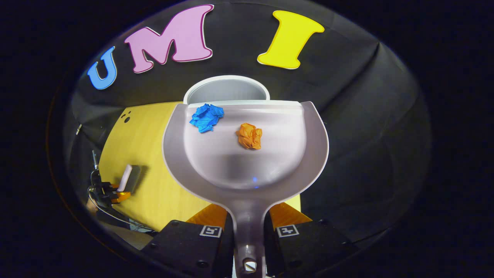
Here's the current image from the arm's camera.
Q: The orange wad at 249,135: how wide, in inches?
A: A gripper closing on the orange wad at 249,135 needs an opening of about 1.3 in.
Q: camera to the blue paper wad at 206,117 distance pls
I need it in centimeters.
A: Seen from the camera, the blue paper wad at 206,117 lies at a depth of 17.0 cm.
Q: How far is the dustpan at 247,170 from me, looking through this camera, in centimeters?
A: The dustpan at 247,170 appears at a camera distance of 15.9 cm.
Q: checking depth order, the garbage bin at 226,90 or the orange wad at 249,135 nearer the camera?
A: The nearer to the camera, of the garbage bin at 226,90 and the orange wad at 249,135, is the orange wad.
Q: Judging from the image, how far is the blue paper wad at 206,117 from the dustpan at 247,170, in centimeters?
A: The straight-line distance between the blue paper wad at 206,117 and the dustpan at 247,170 is 10.2 cm.
